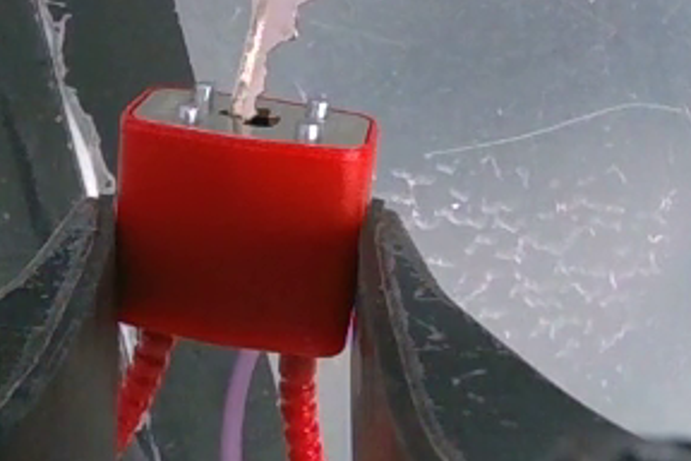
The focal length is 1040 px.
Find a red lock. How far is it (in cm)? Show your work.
Pixel: (238, 190)
Edge pixels: (117, 203), (357, 235)
Size in pixels = √((357 − 117)² + (235 − 203)²) = 242 px
Actual size ≈ 3.1 cm
Depth = focal length × actual size ÷ size in pixels = 1040 × 3.1 ÷ 242 = 13.3 cm
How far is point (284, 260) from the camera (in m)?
0.133
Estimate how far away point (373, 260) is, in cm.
12.0
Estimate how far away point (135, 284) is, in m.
0.109
